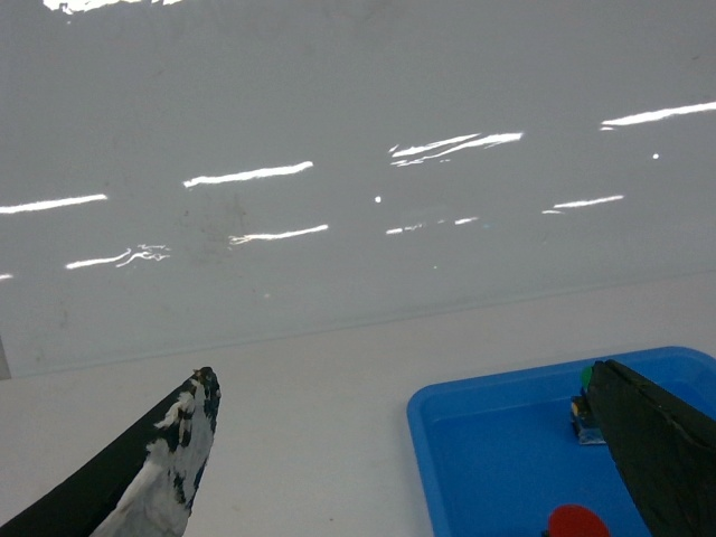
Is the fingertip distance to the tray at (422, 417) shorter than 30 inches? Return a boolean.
true
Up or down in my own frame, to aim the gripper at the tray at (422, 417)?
down
